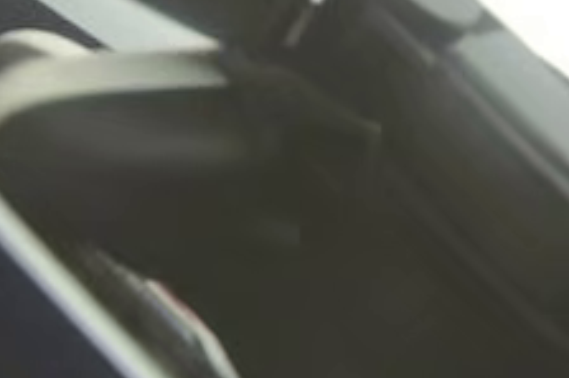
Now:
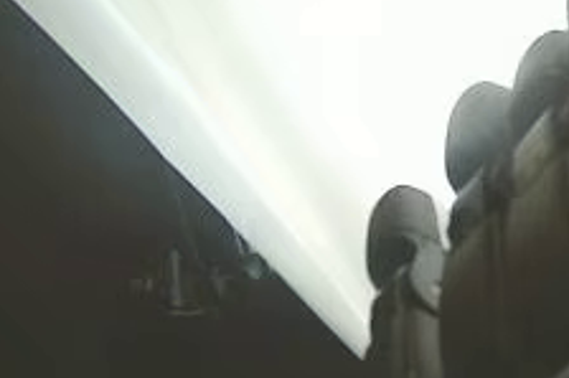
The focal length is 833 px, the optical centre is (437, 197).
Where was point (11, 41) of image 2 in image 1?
out of view
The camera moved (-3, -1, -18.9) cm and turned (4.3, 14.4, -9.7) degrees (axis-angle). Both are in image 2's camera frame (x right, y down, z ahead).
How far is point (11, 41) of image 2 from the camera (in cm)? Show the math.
Same point in image 1: out of view, so can't triangulate
Estimated depth ≈ 53.2 cm
